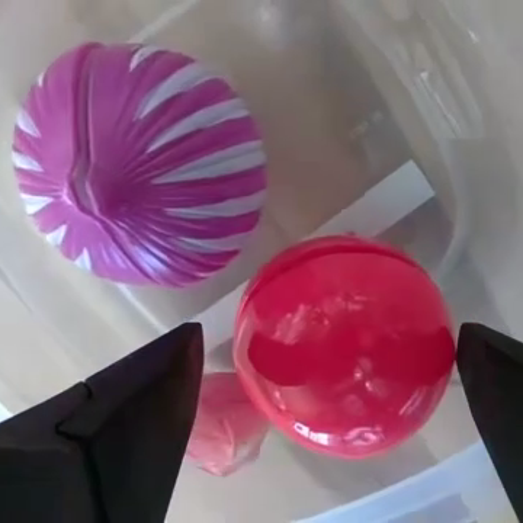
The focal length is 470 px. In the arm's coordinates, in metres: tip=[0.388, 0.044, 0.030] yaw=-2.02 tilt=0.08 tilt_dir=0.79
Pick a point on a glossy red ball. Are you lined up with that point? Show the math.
Glossy red ball: at (346, 346)
Where the gripper would land: (342, 348)
Offset right in the picture ≈ 0.001 m
Offset up in the picture ≈ 0.005 m
Picture right, in the arm's axes = (cos(yaw), sin(yaw)) = (cos(-2.02), sin(-2.02)) = (-0.434, -0.901)
Picture up, in the arm's axes = (-sin(yaw), cos(yaw)) = (0.901, -0.434)
Move = offset right × picture right + offset up × picture up = 0.001 × (-0.434, -0.901) + 0.005 × (0.901, -0.434) = (0.004, -0.003) m
Target = tip + move = (0.388, 0.044) + (0.004, -0.003) = (0.392, 0.041) m
Length of the move = √(0.004² + (-0.003)²) = 0.005 m
Lined up (within 0.02 m)? 0.005 < 0.02, so yes
